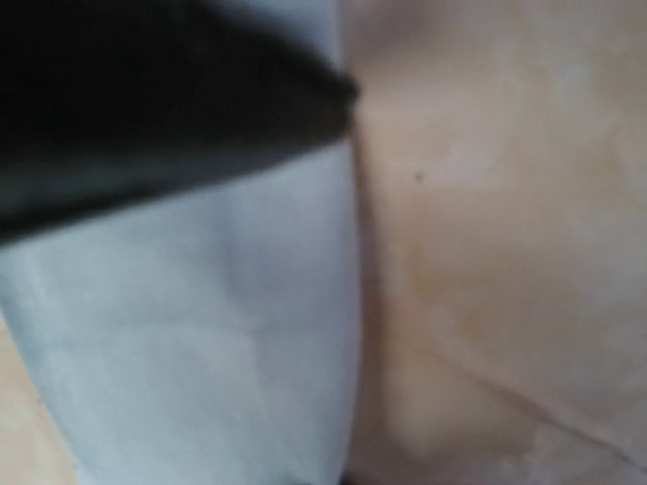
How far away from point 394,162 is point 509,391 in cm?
4.2

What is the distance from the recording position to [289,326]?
8.2 cm

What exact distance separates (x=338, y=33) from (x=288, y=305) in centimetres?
4.1

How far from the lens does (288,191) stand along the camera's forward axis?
7.4cm

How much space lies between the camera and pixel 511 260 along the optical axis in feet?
0.239

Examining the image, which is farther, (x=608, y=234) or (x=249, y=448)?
(x=249, y=448)

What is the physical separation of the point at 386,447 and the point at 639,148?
63 millimetres

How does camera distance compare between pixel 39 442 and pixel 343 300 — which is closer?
pixel 343 300

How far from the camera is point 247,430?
91 millimetres

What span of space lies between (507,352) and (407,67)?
4.6cm

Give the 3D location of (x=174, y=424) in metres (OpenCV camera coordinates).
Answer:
(-0.028, 0.035, 0.094)

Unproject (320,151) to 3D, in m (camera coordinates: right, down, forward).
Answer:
(0.000, -0.013, 0.072)

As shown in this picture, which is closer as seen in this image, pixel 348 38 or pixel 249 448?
pixel 348 38

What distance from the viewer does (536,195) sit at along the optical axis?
0.069 metres

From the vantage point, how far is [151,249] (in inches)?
3.23

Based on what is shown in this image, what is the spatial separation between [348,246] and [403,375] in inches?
0.93

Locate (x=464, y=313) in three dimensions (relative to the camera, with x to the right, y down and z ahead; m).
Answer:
(0.022, 0.011, 0.077)

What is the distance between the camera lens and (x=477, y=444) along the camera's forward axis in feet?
0.275

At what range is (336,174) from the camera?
0.073 metres

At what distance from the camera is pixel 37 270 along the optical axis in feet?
0.287

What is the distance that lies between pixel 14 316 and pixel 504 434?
94 mm
